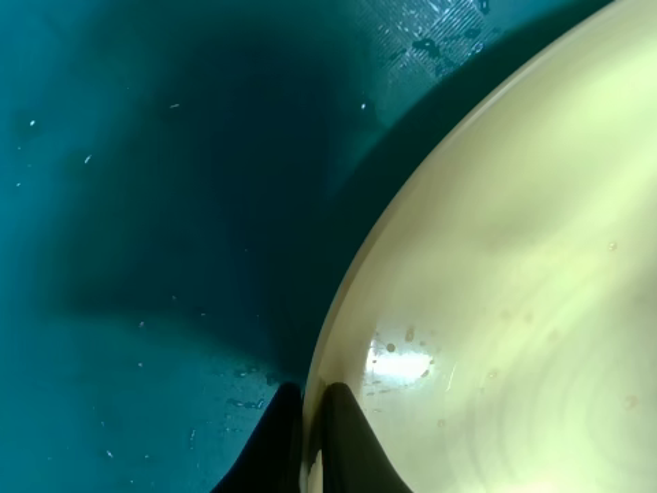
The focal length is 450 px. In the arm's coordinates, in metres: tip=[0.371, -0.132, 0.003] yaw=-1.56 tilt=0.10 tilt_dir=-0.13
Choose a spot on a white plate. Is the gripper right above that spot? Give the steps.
White plate: pixel (534, 337)
Going straight down, the gripper lands at: (308, 386)
Error right in the image ≈ 0.048 m
Error up in the image ≈ 0.013 m
Image right, in the arm's axes = (cos(yaw), sin(yaw)) = (cos(-1.56), sin(-1.56)) = (0.011, -1.000)
Image up, in the arm's axes = (-sin(yaw), cos(yaw)) = (1.000, 0.011)
Move = error right · image right + error up · image up = 0.048 · (0.011, -1.000) + 0.013 · (1.000, 0.011) = (0.014, -0.048) m
New position = tip + move = (0.371, -0.132) + (0.014, -0.048) = (0.385, -0.180) m
Distance to move = √(0.014² + (-0.048)²) = 0.050 m
Lined up (within 0.02 m)? 0.050 ≥ 0.02, so no
